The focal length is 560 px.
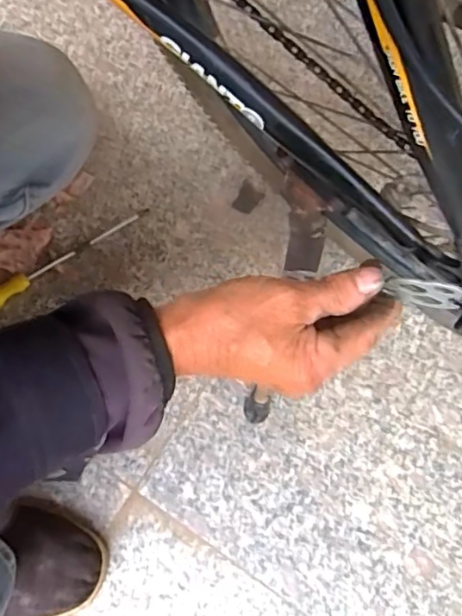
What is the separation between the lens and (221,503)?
55.4cm

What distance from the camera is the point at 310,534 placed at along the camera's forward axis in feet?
1.807

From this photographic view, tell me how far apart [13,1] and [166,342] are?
56.0 cm

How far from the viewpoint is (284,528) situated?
55.1cm

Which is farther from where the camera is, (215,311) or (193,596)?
(193,596)

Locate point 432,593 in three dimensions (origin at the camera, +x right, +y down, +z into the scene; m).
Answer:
(0.192, 0.272, 0.542)

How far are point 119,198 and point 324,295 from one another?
0.358 m

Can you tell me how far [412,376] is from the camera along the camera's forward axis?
582 mm

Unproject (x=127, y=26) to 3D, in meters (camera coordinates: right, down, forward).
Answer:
(-0.122, -0.333, 0.645)

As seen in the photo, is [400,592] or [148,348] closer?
[148,348]

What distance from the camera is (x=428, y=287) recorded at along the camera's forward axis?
29.6 centimetres

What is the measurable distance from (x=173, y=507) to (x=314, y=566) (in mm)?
147

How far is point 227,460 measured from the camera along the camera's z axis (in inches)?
22.12

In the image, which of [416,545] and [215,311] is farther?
[416,545]

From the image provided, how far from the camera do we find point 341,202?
12.96 inches

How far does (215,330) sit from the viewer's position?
30.6 cm

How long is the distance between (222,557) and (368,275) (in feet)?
1.167

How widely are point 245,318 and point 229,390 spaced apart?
0.916 ft

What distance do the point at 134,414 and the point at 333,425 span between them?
0.323m

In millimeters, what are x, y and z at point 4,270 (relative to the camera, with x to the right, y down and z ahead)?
(-233, -39, 568)

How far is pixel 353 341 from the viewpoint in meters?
0.317
